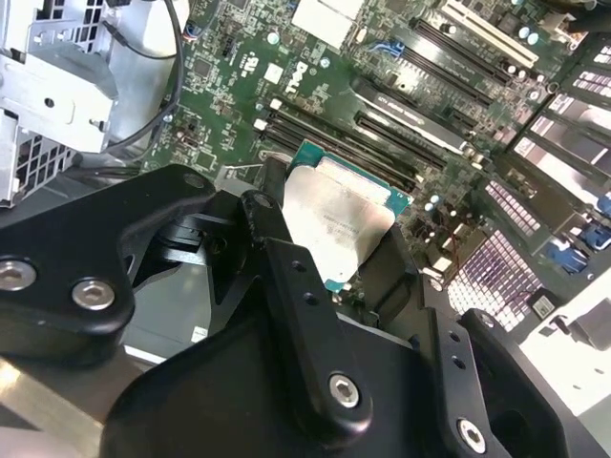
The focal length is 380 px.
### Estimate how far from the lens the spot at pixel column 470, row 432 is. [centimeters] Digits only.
6.7

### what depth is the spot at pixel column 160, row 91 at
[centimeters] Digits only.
32.7

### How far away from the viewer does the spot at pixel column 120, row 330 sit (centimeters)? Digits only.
6.1

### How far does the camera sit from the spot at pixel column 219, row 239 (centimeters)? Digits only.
10.7

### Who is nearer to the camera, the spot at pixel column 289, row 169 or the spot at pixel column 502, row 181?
spot at pixel column 289, row 169

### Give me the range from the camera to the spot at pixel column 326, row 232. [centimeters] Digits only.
14.1

